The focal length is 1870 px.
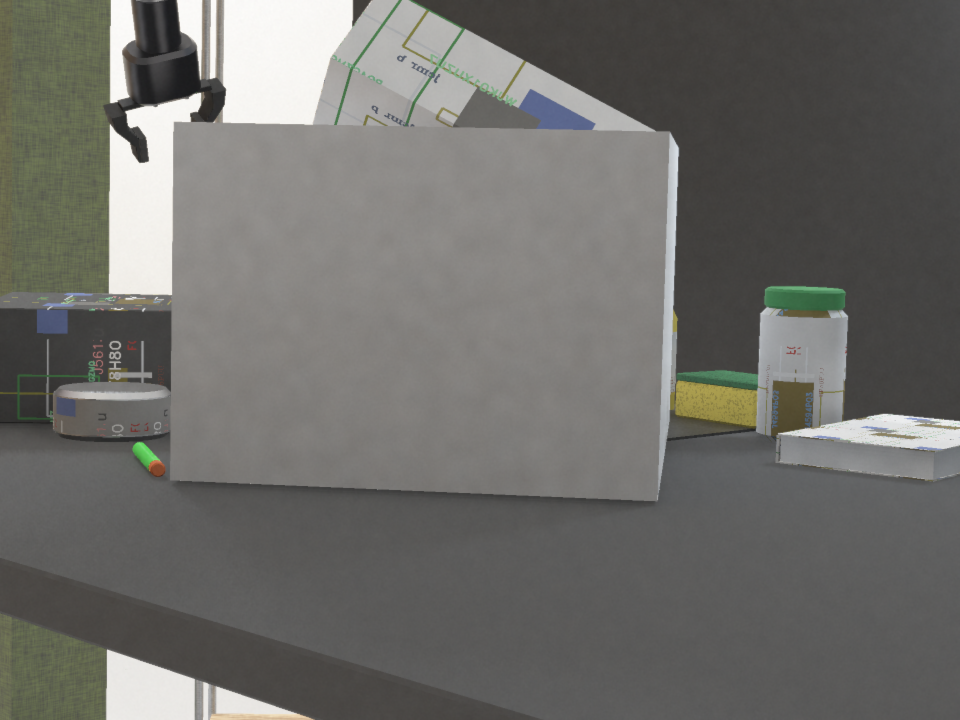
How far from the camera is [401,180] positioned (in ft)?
3.68

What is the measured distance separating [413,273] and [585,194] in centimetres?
11.4

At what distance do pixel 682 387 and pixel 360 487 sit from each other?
0.47m

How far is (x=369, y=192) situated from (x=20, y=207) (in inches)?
65.32

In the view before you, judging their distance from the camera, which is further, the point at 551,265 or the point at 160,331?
the point at 160,331

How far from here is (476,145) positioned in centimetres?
111.5

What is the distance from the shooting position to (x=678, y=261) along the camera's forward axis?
2.00m

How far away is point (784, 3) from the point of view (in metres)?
1.89

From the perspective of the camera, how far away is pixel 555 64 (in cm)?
211.2

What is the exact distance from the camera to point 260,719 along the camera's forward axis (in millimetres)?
2983

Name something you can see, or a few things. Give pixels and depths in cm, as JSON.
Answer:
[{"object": "can", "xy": [112, 411], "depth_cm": 132.7}, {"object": "pen", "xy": [149, 459], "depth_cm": 119.8}]

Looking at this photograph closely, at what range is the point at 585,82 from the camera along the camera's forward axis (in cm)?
208.1

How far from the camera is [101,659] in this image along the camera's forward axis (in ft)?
9.29

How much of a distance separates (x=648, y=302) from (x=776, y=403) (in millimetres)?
325

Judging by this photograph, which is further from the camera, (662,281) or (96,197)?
(96,197)

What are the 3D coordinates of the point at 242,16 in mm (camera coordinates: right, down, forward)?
(-539, -779, 4245)

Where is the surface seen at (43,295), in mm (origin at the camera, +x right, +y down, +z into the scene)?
(-363, -54, 1557)

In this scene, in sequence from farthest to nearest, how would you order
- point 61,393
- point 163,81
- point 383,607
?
point 163,81, point 61,393, point 383,607
